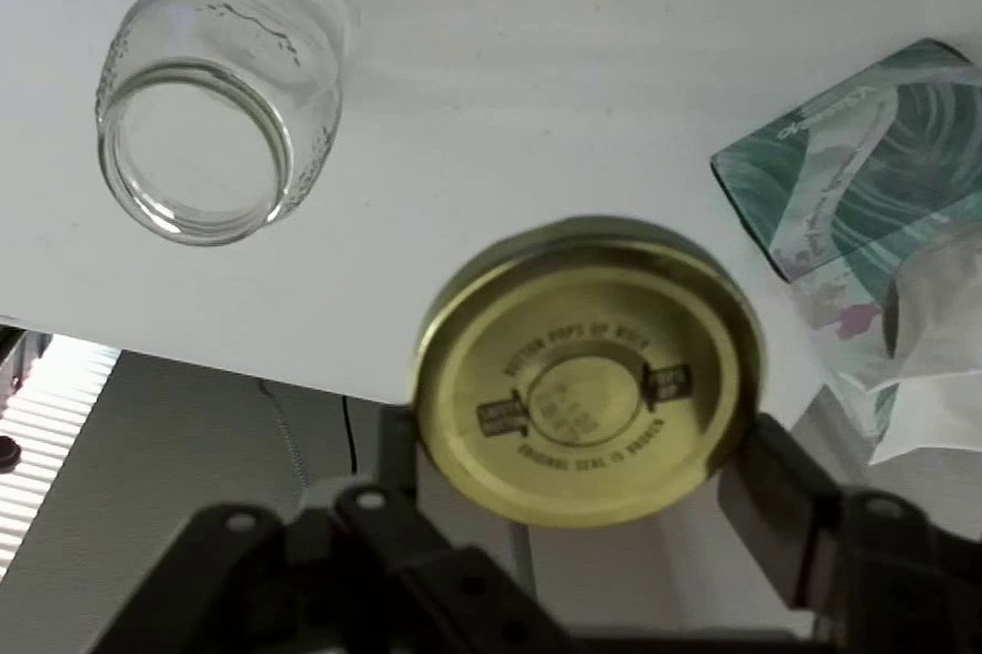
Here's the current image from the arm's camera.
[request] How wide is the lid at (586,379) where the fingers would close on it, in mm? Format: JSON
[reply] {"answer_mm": 63}
